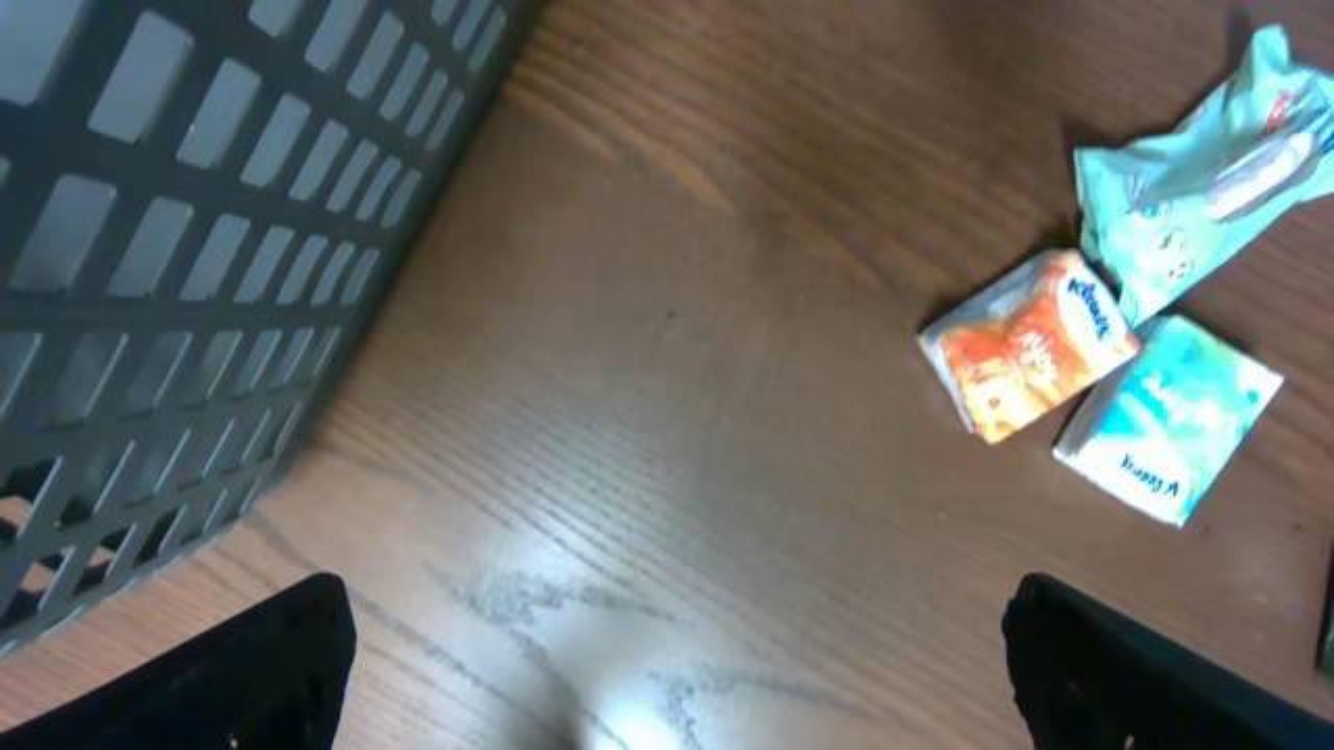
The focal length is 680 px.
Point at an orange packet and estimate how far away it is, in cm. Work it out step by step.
Pixel: (1030, 342)
Edges: (950, 390), (1107, 292)
Size in the image = sqrt((1107 - 950)**2 + (390 - 292)**2) = 185 px
True size ~ 7.4 cm
Depth = focal length * true size / size in the image = 680 * 7.4 / 185 = 27.2 cm
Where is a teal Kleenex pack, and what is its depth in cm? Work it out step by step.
Pixel: (1164, 417)
Edges: (1112, 493), (1218, 341)
Size in the image = sqrt((1218 - 1112)**2 + (493 - 341)**2) = 185 px
True size ~ 7.4 cm
Depth = focal length * true size / size in the image = 680 * 7.4 / 185 = 27.2 cm
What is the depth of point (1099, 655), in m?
0.075
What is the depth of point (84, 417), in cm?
16.6
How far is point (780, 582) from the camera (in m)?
0.315
